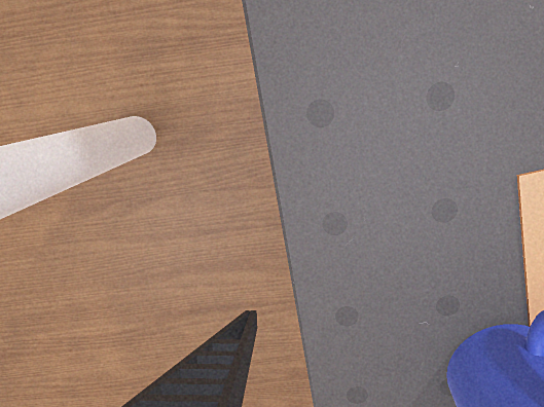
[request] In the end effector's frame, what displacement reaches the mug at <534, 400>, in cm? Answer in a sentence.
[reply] It's 7.2 centimeters to the right, 6.9 centimeters down and 4.3 centimeters forward.
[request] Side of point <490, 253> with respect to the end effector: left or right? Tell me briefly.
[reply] Right, that's it.
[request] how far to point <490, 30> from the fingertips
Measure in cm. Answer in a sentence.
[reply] Point <490, 30> is 14.5 centimeters away.
